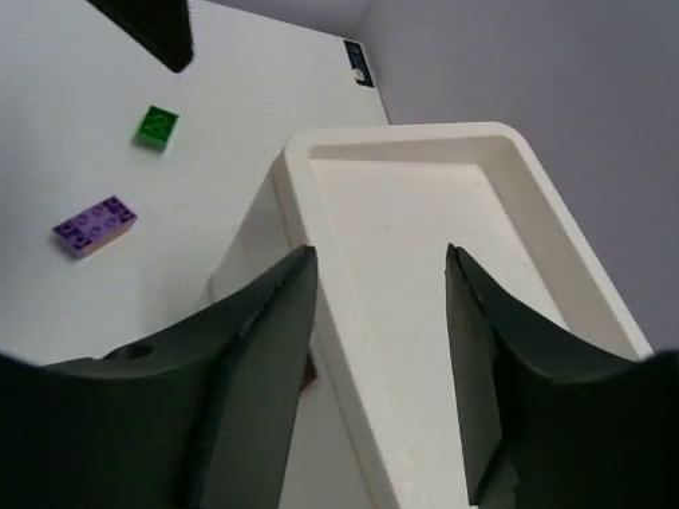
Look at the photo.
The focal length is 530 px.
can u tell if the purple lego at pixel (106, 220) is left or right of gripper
left
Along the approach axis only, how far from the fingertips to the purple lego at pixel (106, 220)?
around 8 in
